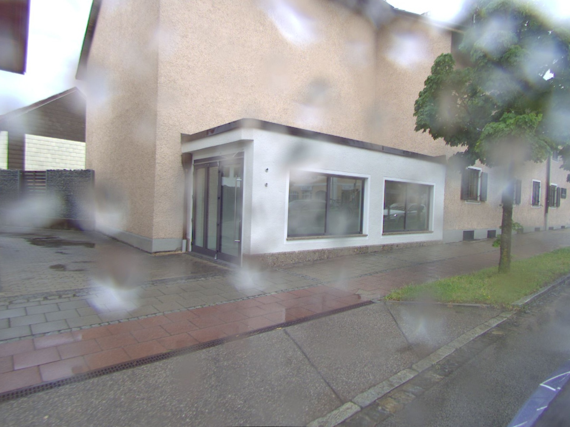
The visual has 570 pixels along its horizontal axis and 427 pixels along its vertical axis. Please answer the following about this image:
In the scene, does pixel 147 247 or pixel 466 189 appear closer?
pixel 147 247

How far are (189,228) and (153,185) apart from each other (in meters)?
1.48

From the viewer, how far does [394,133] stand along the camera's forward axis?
14499mm

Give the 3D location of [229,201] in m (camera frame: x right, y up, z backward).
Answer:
(-1.68, 0.35, -10.56)

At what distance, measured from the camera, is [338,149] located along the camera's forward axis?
359 inches

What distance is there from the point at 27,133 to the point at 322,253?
3155 centimetres

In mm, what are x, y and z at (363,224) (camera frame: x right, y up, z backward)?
(2190, -296, -10111)

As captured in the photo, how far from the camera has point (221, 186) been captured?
1040 centimetres

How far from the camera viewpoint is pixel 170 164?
9571 millimetres

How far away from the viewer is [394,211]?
14.1 m

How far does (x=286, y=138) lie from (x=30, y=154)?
3088 cm

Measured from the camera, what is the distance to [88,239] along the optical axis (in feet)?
38.5

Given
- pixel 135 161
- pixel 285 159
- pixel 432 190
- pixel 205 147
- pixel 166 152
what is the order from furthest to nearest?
pixel 432 190 > pixel 135 161 > pixel 166 152 > pixel 205 147 > pixel 285 159

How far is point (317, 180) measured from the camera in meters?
12.9

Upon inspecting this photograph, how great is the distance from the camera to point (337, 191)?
1358 cm

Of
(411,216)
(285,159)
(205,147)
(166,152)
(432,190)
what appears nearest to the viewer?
(285,159)

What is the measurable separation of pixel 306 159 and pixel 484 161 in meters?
4.08

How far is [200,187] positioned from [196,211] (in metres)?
0.69

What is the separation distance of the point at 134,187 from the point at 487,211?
13.9m

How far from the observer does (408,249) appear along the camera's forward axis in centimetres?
1076

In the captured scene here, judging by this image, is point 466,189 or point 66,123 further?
point 66,123

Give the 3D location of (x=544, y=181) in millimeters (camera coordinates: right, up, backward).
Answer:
(14068, 1693, -19989)

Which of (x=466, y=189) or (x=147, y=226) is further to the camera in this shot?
(x=466, y=189)
